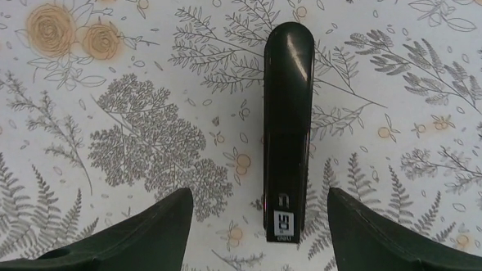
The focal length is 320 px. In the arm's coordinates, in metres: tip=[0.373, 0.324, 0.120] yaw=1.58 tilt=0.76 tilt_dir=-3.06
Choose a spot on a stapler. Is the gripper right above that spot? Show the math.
Stapler: pixel (288, 117)
Where the gripper would land: (266, 173)
Gap right in the image ≈ 0.013 m
Gap up in the image ≈ 0.036 m
Image right, in the arm's axes = (cos(yaw), sin(yaw)) = (cos(1.58), sin(1.58)) = (-0.009, 1.000)
Image up, in the arm's axes = (-sin(yaw), cos(yaw)) = (-1.000, -0.009)
Move = gap right × image right + gap up × image up = 0.013 × (-0.009, 1.000) + 0.036 × (-1.000, -0.009) = (-0.036, 0.013) m
New position = tip + move = (0.373, 0.324) + (-0.036, 0.013) = (0.337, 0.337) m
Length of the move = √((-0.036)² + 0.013²) = 0.038 m
Lined up (within 0.02 m)? 0.038 ≥ 0.02, so no
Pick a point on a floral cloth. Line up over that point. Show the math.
Floral cloth: pixel (123, 117)
Where the gripper would land: (266, 173)
Gap right in the image ≈ -0.116 m
Gap up in the image ≈ 0.036 m
Image right, in the arm's axes = (cos(yaw), sin(yaw)) = (cos(1.58), sin(1.58)) = (-0.009, 1.000)
Image up, in the arm's axes = (-sin(yaw), cos(yaw)) = (-1.000, -0.009)
Move = gap right × image right + gap up × image up = -0.116 × (-0.009, 1.000) + 0.036 × (-1.000, -0.009) = (-0.035, -0.116) m
New position = tip + move = (0.373, 0.324) + (-0.035, -0.116) = (0.338, 0.208) m
Length of the move = √((-0.035)² + (-0.116)²) = 0.121 m
Already lined up (within 0.02 m)? 0.121 ≥ 0.02, so no
